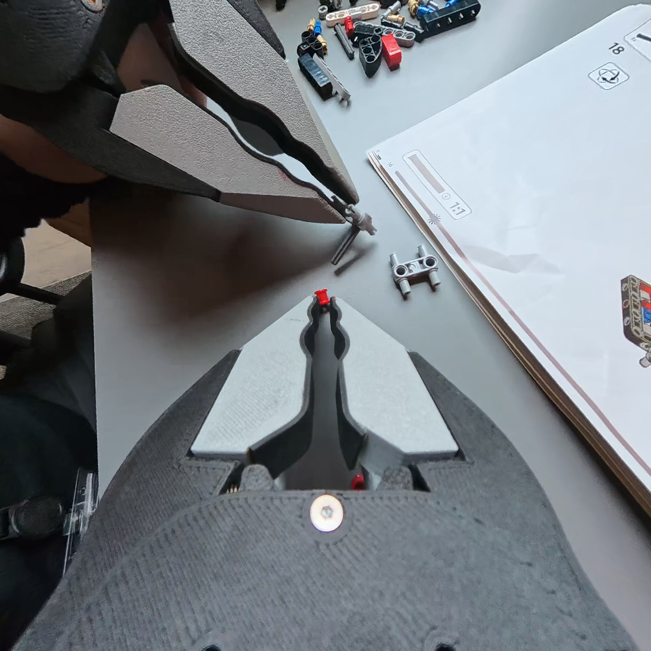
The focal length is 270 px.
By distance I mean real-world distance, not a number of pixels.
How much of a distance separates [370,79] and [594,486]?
0.266 metres

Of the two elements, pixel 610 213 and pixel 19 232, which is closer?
pixel 610 213

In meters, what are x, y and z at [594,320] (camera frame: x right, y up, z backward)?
(0.124, 0.002, -0.126)

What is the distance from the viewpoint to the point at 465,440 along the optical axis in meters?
0.067

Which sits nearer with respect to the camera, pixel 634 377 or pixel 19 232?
pixel 634 377

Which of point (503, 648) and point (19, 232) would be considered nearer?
point (503, 648)

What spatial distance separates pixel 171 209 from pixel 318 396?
16.4 cm

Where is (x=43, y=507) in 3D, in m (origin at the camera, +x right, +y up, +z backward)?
(-0.198, -0.128, -0.192)

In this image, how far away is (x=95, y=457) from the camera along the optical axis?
9.68 inches

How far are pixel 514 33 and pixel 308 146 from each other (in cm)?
18.5

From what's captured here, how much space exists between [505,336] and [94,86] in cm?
19.9

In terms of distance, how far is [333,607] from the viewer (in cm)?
4.0

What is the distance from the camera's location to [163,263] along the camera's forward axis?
18.0 centimetres

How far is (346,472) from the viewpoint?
0.436ft

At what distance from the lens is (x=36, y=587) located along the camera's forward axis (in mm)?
172

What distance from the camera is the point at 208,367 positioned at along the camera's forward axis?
0.157 metres

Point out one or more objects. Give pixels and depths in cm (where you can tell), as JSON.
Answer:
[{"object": "small red bush", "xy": [321, 296]}, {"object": "axle", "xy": [343, 248], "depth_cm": 15.5}]

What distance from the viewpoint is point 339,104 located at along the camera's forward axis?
0.622ft
